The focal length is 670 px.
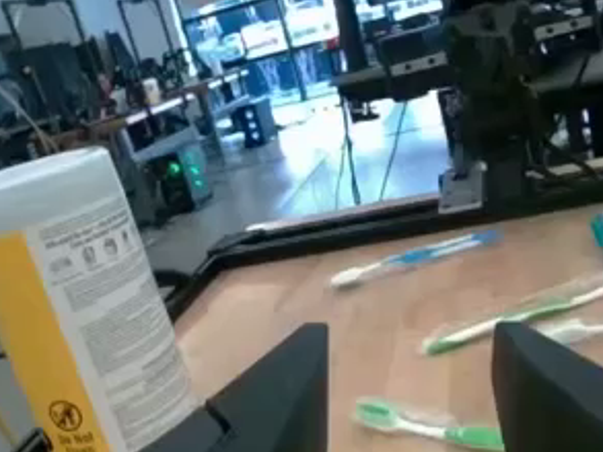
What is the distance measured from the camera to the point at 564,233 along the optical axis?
2.123ft

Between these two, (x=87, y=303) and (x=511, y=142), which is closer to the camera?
(x=87, y=303)

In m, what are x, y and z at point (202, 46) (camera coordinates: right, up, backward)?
(-0.798, 1.476, -5.529)

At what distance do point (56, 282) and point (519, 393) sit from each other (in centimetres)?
37.0

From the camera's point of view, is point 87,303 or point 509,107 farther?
point 509,107

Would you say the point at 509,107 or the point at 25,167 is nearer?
the point at 25,167

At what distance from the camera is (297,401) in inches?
3.03

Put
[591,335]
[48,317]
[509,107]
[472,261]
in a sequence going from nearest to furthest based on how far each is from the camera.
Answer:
1. [48,317]
2. [591,335]
3. [472,261]
4. [509,107]

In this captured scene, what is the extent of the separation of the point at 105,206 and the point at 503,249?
39.4 centimetres

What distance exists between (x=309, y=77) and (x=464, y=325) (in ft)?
16.750

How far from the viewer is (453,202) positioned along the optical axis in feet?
2.507

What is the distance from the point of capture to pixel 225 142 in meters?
5.867

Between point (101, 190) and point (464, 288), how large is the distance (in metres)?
0.325

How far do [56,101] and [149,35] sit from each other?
3.814 feet

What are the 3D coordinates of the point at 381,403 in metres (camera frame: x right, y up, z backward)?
(0.055, -0.119, -0.444)

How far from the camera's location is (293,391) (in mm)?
79

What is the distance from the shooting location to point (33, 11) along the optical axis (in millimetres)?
5611

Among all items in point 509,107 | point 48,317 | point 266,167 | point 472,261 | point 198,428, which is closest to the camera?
point 198,428

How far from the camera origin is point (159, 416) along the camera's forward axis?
17.97 inches

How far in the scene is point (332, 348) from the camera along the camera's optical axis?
55.3 cm

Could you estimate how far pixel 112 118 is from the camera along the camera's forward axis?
199.21 inches

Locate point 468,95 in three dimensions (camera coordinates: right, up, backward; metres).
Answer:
(0.178, 0.139, -0.698)

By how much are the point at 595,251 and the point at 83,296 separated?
43.4cm
